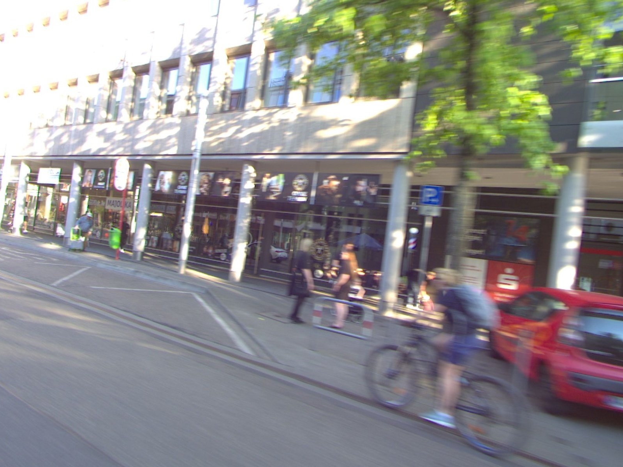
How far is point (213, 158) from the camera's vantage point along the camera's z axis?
12.9 metres

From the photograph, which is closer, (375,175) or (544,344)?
(544,344)

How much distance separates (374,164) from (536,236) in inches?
196

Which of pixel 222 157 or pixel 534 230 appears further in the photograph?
pixel 222 157

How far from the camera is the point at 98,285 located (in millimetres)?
9183

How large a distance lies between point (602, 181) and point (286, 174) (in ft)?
29.8

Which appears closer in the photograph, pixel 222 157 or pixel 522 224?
pixel 522 224

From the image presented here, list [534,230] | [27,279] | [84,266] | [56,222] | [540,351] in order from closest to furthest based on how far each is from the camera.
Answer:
[540,351] → [27,279] → [534,230] → [84,266] → [56,222]

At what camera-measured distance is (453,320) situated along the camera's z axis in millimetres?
3851

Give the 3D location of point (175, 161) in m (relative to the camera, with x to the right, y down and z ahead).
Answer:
(-5.06, -2.57, 14.24)

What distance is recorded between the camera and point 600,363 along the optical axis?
445 cm

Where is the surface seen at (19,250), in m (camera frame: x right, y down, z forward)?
(-11.00, 0.61, 14.26)

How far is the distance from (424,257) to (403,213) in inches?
124

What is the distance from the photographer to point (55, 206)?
2611 cm

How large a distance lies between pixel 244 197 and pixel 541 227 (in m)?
8.76

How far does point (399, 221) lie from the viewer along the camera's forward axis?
9.82 metres

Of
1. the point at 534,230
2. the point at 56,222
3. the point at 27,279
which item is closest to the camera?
the point at 27,279

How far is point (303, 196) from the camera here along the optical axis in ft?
37.5

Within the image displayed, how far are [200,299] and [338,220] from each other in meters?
8.68

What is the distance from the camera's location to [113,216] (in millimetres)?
24697

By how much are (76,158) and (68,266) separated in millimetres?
7563

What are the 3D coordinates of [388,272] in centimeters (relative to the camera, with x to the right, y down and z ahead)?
(195, 96, 978)

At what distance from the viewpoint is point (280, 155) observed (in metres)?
11.6
